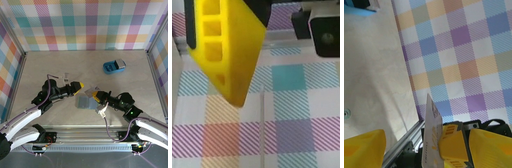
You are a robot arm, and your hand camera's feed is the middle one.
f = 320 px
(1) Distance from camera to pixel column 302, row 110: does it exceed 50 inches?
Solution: No.
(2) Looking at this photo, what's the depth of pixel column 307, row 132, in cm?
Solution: Close to 77.4 centimeters.
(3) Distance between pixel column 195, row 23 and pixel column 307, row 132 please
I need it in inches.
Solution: Around 25.3 inches, point to point.
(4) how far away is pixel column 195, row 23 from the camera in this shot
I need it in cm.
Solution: The camera is 16.7 centimeters from pixel column 195, row 23.
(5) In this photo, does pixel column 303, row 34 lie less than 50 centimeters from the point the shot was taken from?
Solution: Yes.
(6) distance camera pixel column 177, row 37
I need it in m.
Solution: 0.941 meters or so.
